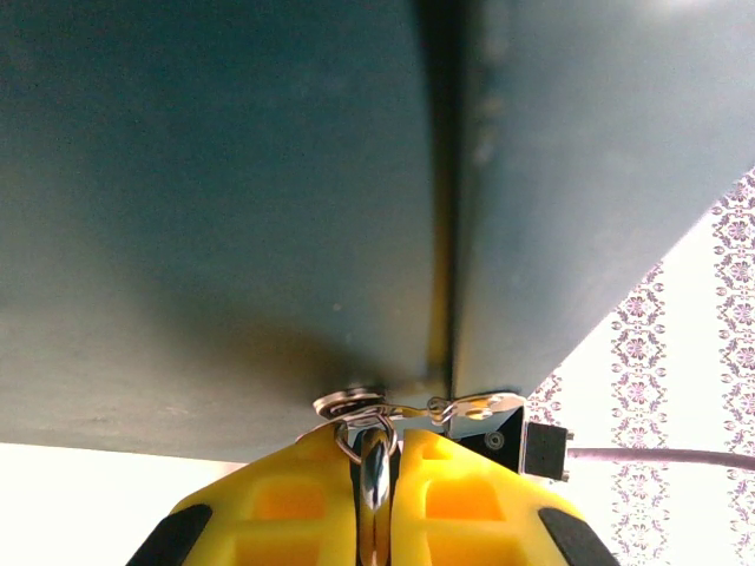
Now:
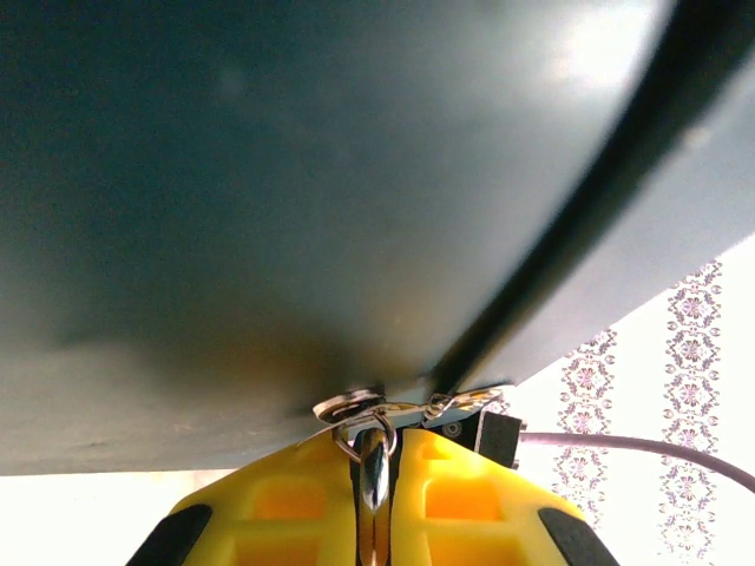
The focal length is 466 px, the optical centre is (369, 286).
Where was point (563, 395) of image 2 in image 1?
[615, 411]
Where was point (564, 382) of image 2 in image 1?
[615, 397]
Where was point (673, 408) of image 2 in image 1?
[734, 419]
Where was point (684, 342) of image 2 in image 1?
[739, 350]
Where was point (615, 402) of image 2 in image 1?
[670, 416]
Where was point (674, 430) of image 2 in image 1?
[738, 443]
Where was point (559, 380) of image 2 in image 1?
[610, 395]
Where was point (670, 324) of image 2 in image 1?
[722, 333]
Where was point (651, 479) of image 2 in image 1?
[719, 494]
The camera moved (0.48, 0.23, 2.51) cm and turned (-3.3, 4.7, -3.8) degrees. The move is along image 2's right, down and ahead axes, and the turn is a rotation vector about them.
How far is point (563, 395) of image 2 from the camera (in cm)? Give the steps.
Same point in image 1: (615, 411)
Lens distortion: small
Corrected for the turn = (615, 411) rotated by (3.3, -4.7, 3.8) degrees = (558, 392)
Disparity in x = 558 - 563 = -5 px, too small to triangulate
Depth ~ 63.1 cm
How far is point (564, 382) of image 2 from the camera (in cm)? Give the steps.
Same point in image 1: (615, 397)
Lens distortion: small
Corrected for the turn = (615, 397) rotated by (3.3, -4.7, 3.8) degrees = (559, 379)
Disparity in x = 559 - 564 = -5 px, too small to triangulate
Depth ~ 63.4 cm
